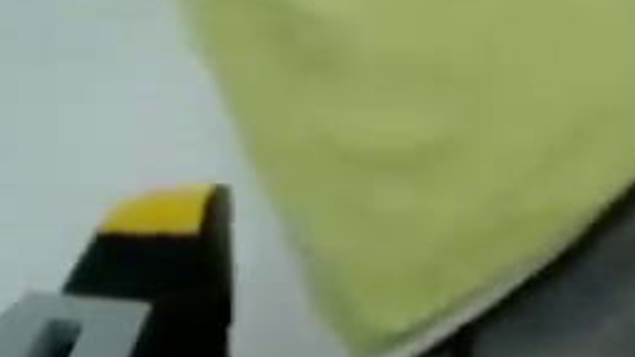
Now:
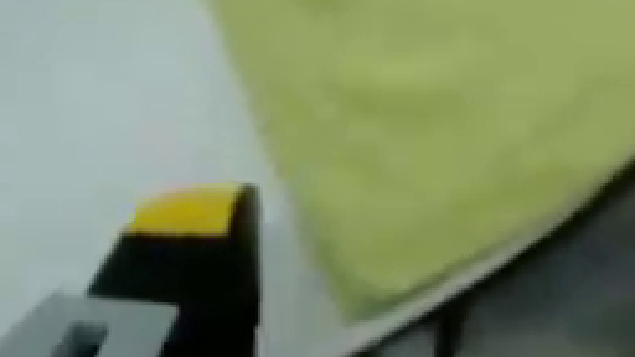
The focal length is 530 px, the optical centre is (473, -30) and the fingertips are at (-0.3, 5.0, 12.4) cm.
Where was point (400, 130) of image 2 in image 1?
[397, 179]
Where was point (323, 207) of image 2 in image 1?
[325, 253]
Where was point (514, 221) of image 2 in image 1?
[510, 259]
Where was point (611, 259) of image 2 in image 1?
[603, 290]
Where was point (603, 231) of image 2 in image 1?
[599, 262]
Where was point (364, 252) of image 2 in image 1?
[367, 295]
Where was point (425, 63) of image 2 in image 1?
[417, 115]
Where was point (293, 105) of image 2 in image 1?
[292, 161]
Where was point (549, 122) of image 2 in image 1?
[541, 162]
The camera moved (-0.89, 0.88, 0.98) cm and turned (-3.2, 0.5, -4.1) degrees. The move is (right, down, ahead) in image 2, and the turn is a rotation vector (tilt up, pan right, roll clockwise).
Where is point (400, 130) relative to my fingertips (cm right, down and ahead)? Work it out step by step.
In image 1: (397, 179)
Lens distortion: too large to triangulate
Estimated depth ≈ 15.9 cm
Right of the camera ≈ -2.3 cm
Down from the camera ≈ 5.0 cm
From the fingertips = (right, down, depth) - fingertips = (-2.3, 5.0, 15.9) - (-0.3, 5.0, 12.4) = (-2.0, 0.0, 3.5) cm
Between the fingers? no
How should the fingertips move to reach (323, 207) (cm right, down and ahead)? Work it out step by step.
In image 1: (325, 253)
Lens distortion: too large to triangulate
Estimated depth ≈ 13.7 cm
Right of the camera ≈ -4.3 cm
Down from the camera ≈ 6.8 cm
From the fingertips = (right, down, depth) - fingertips = (-4.3, 6.8, 13.7) - (-0.3, 5.0, 12.4) = (-4.0, 1.8, 1.3) cm
Between the fingers? maybe
